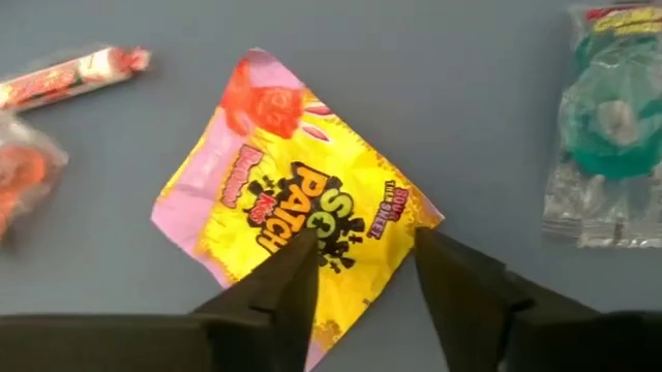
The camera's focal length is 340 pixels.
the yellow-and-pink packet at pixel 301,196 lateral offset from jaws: 0.020m to the left
